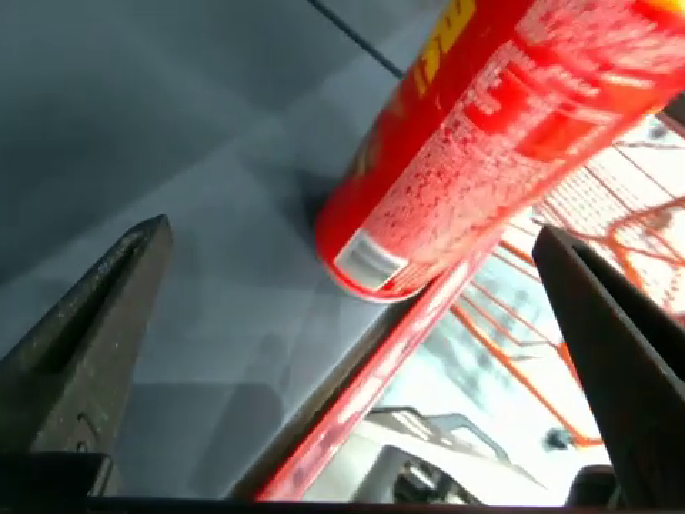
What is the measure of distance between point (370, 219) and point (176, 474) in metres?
0.12

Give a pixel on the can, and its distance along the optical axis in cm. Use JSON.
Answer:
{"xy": [485, 129], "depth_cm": 13.2}

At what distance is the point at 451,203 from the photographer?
0.16 m

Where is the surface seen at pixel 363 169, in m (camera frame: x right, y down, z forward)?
(0.008, -0.034, 0.183)

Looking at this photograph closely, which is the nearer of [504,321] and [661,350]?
[661,350]

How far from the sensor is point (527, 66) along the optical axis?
0.12 metres

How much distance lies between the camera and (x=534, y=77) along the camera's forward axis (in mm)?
116

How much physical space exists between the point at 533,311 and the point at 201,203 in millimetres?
1430

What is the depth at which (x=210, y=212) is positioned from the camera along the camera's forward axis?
22.2 centimetres

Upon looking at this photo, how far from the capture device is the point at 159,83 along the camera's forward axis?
0.809ft

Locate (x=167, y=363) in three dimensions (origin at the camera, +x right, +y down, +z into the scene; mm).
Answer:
(-70, 43, 185)

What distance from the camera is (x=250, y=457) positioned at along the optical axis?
0.18 m

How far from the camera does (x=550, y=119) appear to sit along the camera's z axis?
0.398 ft

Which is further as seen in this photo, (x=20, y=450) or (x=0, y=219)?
(x=0, y=219)

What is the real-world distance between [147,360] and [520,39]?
0.548ft

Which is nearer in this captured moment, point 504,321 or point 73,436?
point 73,436

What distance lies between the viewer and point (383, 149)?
0.17 metres

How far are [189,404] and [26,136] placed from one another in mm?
146
